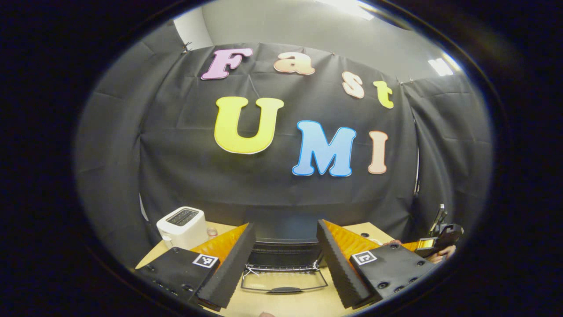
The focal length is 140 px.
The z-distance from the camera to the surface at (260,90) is 66.0 cm.
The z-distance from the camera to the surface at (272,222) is 46.3 cm.
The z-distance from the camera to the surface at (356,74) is 68.8 cm.
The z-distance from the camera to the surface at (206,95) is 62.2 cm.
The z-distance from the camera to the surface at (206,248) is 8.2 cm.
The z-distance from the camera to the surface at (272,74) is 65.8 cm.
